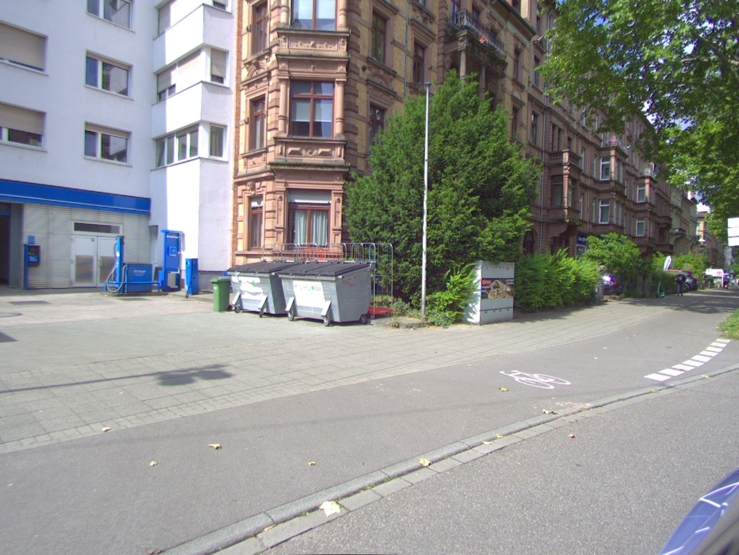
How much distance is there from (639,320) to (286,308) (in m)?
10.6

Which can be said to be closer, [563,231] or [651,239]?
[563,231]

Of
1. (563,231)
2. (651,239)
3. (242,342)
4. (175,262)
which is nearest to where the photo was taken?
(242,342)

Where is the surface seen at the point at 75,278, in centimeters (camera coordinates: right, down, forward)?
(-1196, 3, 1810)

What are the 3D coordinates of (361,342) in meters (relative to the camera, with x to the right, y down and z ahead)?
(-0.15, 1.14, 8.32)

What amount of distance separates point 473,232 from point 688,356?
5.03 m

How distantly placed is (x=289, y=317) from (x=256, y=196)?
795 cm

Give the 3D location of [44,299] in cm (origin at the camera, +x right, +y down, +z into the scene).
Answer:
(-1041, 68, 1415)

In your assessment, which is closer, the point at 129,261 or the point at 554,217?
the point at 129,261

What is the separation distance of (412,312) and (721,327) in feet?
28.6

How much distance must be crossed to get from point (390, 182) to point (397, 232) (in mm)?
1507

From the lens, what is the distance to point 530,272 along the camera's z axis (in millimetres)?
13913

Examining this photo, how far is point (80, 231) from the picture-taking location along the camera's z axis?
714 inches

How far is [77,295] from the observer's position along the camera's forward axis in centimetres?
1558

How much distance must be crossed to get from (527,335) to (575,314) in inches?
221

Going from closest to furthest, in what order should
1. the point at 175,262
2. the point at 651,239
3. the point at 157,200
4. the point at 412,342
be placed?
the point at 412,342 < the point at 175,262 < the point at 157,200 < the point at 651,239

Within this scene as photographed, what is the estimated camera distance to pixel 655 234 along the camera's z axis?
184 ft

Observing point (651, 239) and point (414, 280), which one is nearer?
point (414, 280)

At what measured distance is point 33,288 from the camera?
16.8 meters

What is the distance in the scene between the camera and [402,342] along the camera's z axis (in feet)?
28.2

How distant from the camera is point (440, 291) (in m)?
11.6

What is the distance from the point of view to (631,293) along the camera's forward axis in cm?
2854

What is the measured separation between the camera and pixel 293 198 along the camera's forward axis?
51.6 ft
